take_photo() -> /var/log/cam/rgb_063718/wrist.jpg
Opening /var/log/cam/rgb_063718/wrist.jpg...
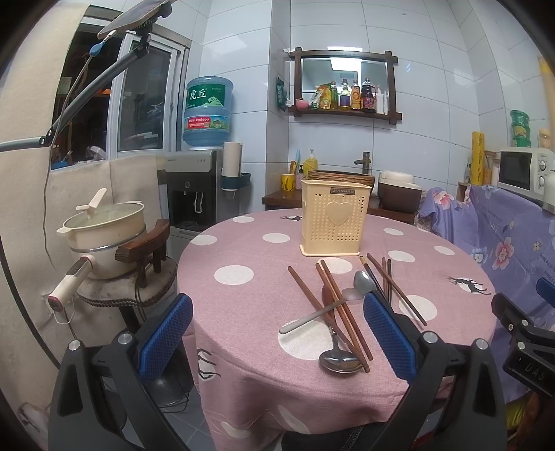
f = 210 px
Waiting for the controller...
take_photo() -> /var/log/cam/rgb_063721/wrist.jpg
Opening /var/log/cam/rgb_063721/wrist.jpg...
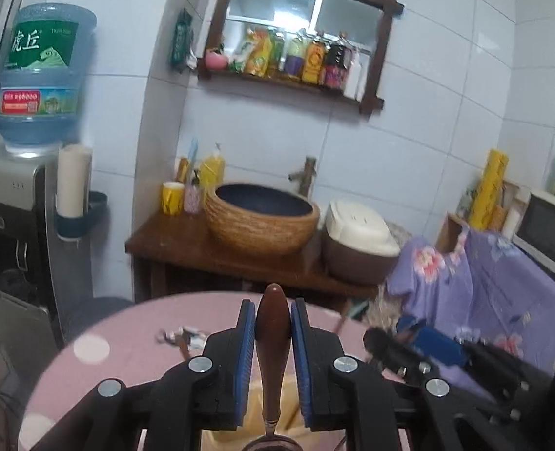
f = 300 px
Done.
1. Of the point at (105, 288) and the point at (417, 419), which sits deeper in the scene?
point at (105, 288)
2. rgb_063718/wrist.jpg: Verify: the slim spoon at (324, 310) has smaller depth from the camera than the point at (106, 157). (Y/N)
Y
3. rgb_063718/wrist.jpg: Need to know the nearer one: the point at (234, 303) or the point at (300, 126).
point at (234, 303)
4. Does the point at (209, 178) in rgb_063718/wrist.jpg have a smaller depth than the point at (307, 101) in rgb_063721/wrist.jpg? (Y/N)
Y
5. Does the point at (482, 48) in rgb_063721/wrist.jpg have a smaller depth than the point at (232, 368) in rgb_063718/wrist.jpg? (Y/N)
N
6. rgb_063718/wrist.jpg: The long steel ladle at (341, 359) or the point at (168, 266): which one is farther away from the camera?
point at (168, 266)
